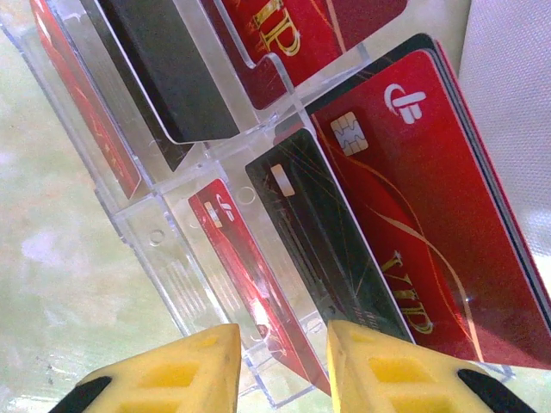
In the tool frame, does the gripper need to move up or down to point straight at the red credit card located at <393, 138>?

up

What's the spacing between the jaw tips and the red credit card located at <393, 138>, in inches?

2.4

